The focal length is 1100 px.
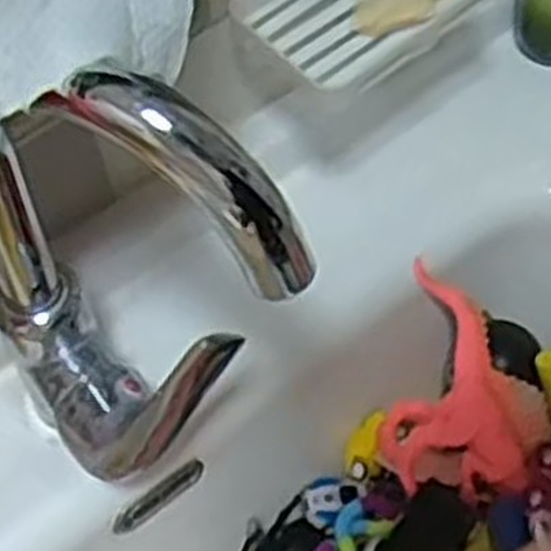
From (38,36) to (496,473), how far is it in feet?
1.185

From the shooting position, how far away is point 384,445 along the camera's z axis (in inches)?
23.96

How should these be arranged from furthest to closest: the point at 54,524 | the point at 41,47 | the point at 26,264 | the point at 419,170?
the point at 419,170, the point at 54,524, the point at 26,264, the point at 41,47

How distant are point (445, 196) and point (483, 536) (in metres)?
0.194

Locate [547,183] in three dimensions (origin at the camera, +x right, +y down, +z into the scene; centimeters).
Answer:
(15.7, -5.3, 62.5)

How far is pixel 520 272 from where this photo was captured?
2.090 feet

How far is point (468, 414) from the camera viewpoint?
0.588 metres

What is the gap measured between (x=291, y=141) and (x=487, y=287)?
14.5 cm

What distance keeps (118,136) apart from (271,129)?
300 mm

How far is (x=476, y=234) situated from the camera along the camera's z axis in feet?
2.089

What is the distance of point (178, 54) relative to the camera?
0.382 meters

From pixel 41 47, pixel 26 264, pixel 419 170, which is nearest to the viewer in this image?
pixel 41 47

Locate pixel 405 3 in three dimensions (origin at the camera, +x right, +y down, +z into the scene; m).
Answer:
(0.064, -0.135, 0.539)

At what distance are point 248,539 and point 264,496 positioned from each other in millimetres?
25

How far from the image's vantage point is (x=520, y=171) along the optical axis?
63.1cm

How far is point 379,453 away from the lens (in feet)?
2.033

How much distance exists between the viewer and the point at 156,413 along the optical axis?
0.464 meters

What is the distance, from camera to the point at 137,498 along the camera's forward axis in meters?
0.552

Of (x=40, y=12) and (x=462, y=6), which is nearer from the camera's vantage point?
(x=40, y=12)

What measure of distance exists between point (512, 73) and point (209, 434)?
28.9 centimetres

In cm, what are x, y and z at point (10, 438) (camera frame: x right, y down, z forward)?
(-13.1, 8.0, 55.6)

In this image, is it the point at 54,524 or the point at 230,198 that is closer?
the point at 230,198
